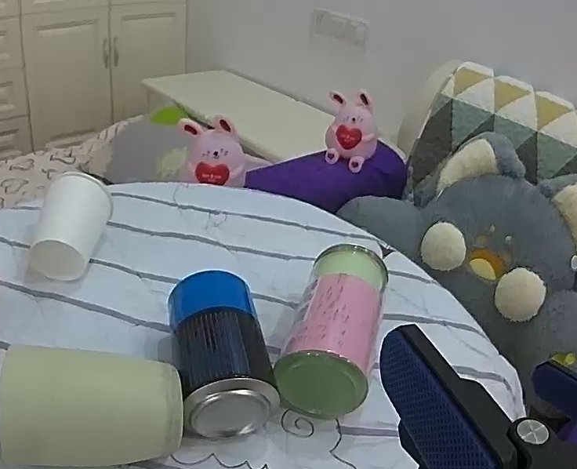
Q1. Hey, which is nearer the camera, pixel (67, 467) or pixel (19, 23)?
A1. Pixel (67, 467).

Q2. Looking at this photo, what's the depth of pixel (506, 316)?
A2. About 0.785 metres.

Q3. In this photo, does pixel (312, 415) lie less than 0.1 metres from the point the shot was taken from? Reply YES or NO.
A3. NO.

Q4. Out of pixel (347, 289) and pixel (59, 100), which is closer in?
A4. Pixel (347, 289).

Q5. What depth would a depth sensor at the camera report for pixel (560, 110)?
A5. About 0.916 metres.

